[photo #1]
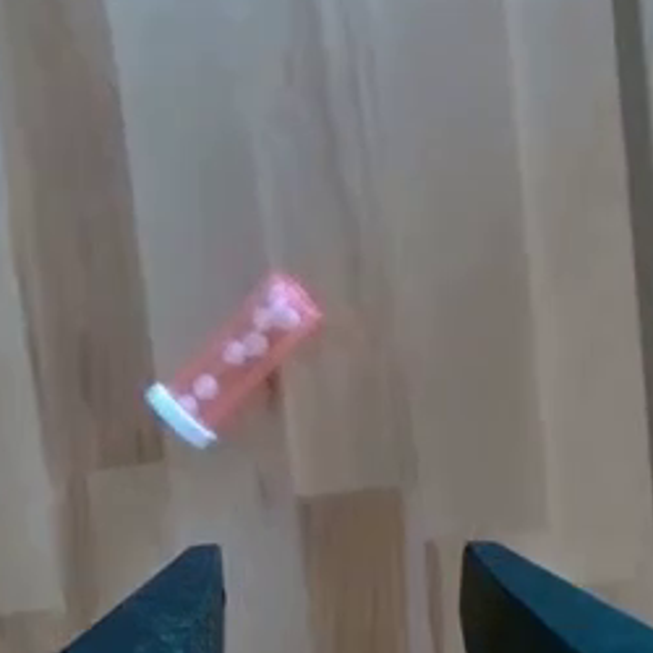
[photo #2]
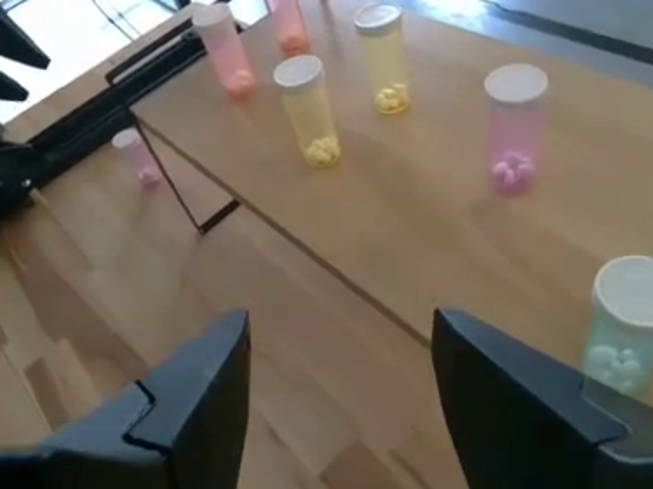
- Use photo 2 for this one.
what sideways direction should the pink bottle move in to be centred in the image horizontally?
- Left
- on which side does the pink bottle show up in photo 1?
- Left
